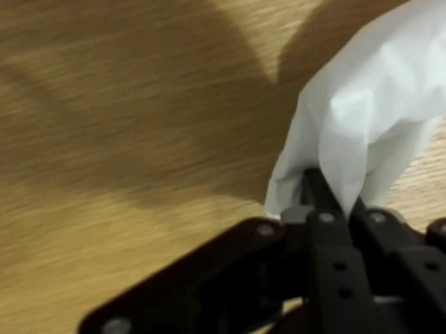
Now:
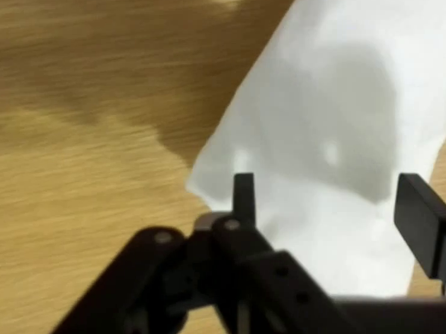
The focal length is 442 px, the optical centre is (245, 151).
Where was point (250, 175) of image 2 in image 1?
moved
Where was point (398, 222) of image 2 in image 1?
moved
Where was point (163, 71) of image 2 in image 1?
[210, 91]
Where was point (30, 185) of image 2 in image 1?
[69, 240]
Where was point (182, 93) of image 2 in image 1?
[235, 115]
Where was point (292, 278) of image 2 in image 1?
on the gripper
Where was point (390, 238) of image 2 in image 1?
out of view
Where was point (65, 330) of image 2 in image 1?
on the gripper
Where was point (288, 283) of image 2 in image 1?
on the gripper
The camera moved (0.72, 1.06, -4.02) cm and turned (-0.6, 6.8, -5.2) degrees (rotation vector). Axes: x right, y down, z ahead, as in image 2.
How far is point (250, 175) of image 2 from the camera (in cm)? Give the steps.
Same point in image 1: it moved, so can't triangulate
Depth by eye: about 15.9 cm
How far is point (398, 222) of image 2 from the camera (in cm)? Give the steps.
Same point in image 1: it moved, so can't triangulate
Depth by eye: about 16.5 cm
